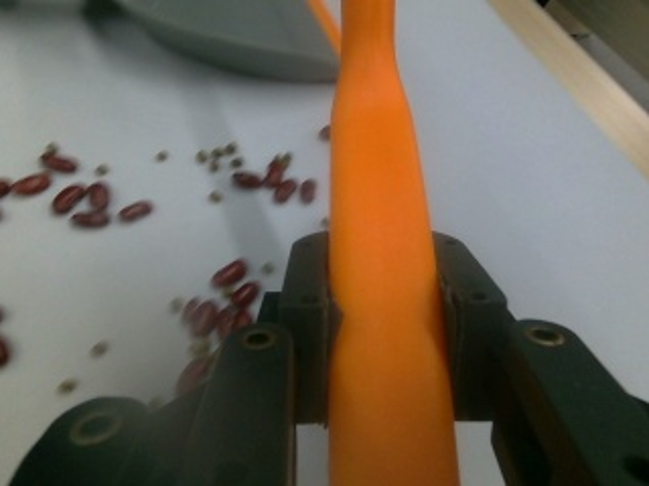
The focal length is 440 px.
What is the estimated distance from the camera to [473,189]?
0.242 meters

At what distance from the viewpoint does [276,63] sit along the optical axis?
0.249m

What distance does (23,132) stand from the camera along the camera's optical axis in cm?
20.8

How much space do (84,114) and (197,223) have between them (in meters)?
0.088

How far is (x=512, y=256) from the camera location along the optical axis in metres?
0.220

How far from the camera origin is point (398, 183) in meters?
0.083

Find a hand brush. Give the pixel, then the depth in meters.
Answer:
[376, 152], 0.085 meters

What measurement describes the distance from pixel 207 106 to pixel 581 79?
1.016 ft

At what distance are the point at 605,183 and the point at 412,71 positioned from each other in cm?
14.0

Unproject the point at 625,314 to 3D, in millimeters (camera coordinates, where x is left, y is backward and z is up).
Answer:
(-148, -212, -35)

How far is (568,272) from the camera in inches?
8.70

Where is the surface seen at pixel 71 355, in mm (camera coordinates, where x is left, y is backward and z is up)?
(90, -158, -40)

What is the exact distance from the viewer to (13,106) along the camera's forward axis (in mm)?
215

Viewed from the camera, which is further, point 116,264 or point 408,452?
point 116,264

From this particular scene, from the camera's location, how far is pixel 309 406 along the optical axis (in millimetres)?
77

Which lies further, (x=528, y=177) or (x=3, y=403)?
(x=528, y=177)

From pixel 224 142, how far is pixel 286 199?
0.048m

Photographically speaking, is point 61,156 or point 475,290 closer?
point 475,290
